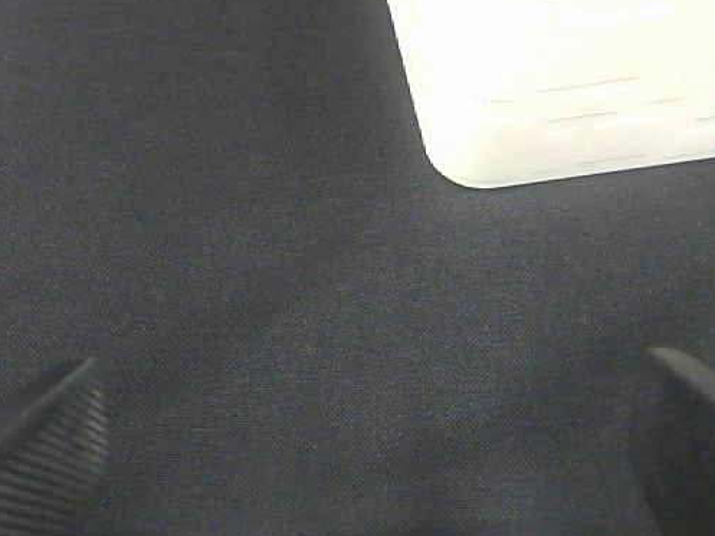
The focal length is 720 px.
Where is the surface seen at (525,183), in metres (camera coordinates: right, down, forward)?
(0.095, -0.048, 0.404)

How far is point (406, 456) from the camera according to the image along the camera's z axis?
334 mm

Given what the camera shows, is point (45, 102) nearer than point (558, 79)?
No

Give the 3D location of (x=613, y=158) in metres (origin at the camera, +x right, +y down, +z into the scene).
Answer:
(0.139, -0.059, 0.388)

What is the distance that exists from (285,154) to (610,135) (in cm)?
18.2

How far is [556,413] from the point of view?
0.34 meters

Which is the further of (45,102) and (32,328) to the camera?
(45,102)

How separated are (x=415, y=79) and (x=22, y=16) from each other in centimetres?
28.3

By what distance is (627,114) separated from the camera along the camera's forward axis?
34.9 cm

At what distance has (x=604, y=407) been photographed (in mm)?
344

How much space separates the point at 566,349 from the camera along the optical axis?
358mm

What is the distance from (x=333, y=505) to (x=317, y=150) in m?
0.20

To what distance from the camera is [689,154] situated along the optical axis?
39.6 centimetres

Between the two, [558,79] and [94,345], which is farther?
[94,345]

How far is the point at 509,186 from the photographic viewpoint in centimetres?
40.8

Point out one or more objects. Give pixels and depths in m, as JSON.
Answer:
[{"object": "white basket", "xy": [596, 43], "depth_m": 0.298}]

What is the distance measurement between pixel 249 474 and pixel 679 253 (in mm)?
247

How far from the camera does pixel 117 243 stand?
0.39 meters
